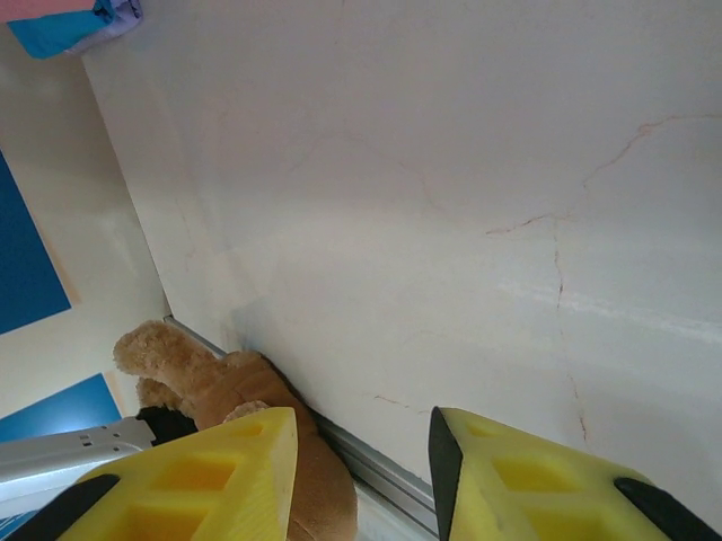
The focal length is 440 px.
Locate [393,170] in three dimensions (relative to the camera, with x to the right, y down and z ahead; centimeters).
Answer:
(2.0, -5.7, 25.3)

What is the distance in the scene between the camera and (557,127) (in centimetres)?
17.8

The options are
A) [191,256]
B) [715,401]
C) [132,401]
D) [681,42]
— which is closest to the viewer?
[681,42]

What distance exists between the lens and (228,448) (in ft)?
0.236

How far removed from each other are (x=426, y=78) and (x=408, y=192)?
61mm

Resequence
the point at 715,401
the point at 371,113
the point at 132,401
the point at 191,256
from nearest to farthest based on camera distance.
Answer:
the point at 715,401
the point at 371,113
the point at 191,256
the point at 132,401

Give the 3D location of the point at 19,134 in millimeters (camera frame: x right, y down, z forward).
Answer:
(-482, -194, 624)

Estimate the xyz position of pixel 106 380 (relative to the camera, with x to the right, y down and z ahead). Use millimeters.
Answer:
(-431, 188, 751)

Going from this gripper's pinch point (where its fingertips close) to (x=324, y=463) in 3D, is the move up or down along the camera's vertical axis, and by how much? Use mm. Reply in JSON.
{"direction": "down", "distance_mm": 156}

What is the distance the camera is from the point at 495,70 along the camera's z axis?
18.7cm

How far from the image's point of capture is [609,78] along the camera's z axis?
0.158m

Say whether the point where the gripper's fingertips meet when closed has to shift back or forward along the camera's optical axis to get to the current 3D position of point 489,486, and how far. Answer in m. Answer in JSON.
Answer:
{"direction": "back", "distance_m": 0.033}

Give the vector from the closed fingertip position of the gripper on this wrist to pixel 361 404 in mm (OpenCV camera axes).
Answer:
(1, 81, 287)

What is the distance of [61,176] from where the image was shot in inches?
26.15

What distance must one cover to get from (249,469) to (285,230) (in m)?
0.311

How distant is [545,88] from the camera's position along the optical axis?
176 millimetres

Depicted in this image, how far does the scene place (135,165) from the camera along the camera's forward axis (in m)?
0.604

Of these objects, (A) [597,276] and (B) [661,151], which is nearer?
(B) [661,151]

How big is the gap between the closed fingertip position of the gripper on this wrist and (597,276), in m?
0.141

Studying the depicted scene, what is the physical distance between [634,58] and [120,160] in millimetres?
678

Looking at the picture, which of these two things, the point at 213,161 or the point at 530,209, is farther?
the point at 213,161

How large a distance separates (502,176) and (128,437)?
1.487ft

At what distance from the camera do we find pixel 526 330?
0.226 m

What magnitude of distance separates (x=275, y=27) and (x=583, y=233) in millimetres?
226

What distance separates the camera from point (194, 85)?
39.3cm

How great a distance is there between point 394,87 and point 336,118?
0.171 feet

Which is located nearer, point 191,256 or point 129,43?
point 129,43
